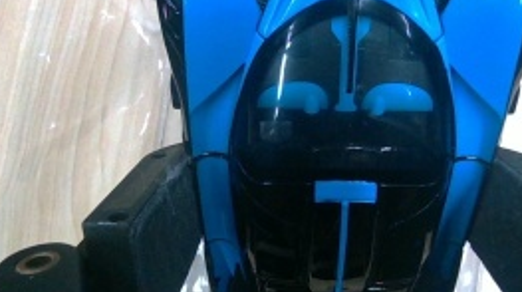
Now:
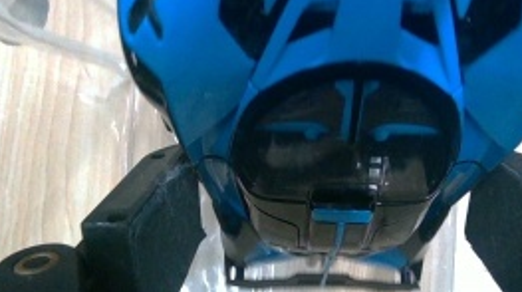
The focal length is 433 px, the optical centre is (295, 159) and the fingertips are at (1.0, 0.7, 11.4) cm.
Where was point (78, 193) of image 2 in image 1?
[112, 133]
